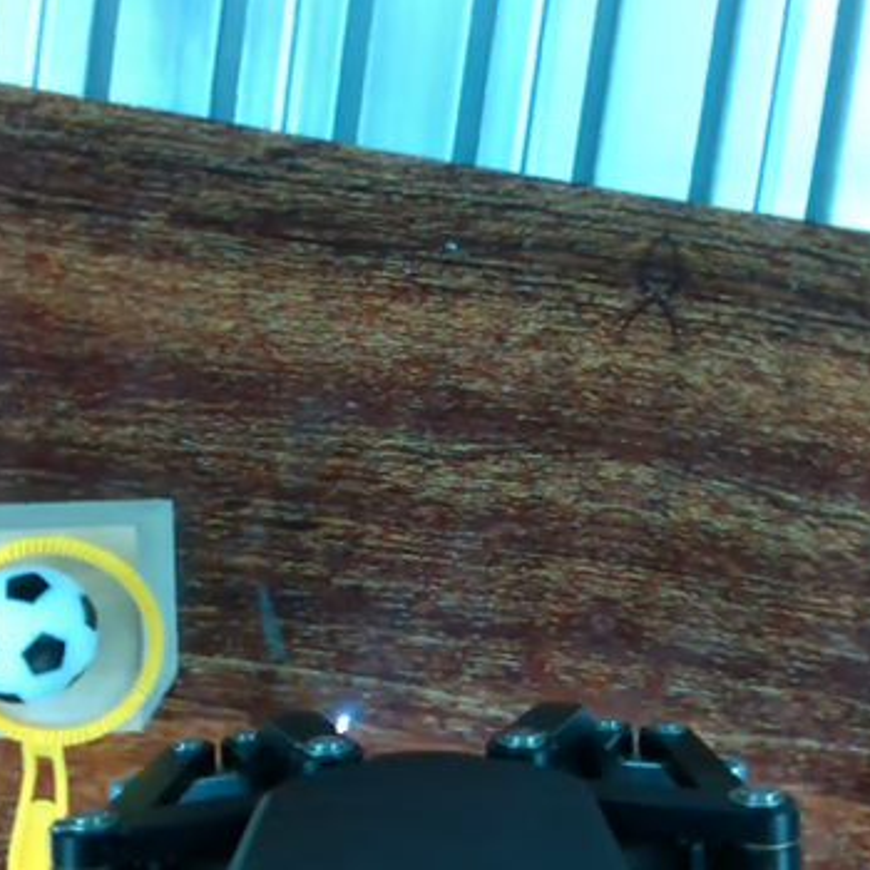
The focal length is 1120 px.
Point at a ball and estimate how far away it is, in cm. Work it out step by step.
Pixel: (28, 612)
Opposite edges: (26, 567), (26, 702)
Size in the image = 702 - 567 = 135 px
Actual size ≈ 3.3 cm
Distance = focal length · actual size / size in the image = 1120 · 3.3 / 135 = 27.4 cm
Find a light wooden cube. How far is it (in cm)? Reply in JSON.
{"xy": [128, 525], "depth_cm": 31.3}
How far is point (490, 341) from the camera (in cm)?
37.2
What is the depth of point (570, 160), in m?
0.37
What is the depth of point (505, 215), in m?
0.37
